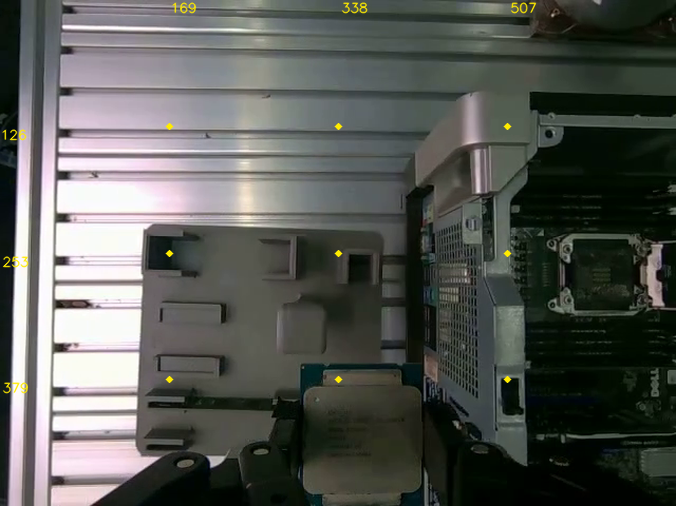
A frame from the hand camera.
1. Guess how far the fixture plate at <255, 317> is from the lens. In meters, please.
about 0.380 m
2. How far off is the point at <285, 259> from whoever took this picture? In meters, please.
about 0.383 m
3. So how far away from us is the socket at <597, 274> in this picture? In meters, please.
about 0.381 m
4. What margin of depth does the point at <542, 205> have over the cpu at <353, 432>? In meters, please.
about 0.233 m
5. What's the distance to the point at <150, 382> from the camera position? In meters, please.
about 0.373 m
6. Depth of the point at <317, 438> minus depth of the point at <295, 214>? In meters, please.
about -0.244 m
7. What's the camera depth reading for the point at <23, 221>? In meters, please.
about 0.379 m
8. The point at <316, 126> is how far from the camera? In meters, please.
about 0.396 m
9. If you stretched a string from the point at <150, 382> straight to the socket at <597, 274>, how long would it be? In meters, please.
about 0.417 m
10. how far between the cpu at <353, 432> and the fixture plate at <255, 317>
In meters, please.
about 0.245 m
